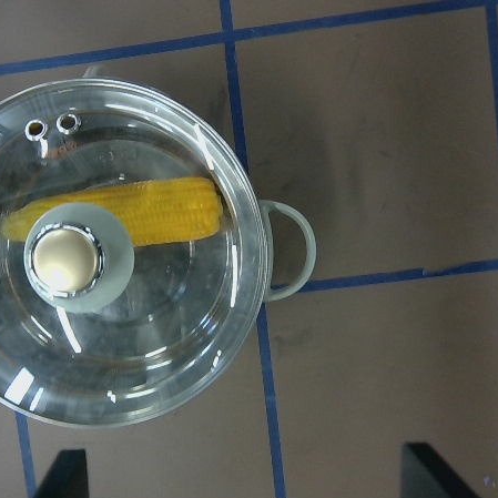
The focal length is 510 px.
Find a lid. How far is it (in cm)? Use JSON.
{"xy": [92, 237], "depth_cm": 29.4}
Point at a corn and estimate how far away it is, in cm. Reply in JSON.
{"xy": [179, 210], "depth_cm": 38.4}
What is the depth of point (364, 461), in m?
0.492
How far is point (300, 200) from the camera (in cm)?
47.6
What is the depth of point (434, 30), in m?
0.460
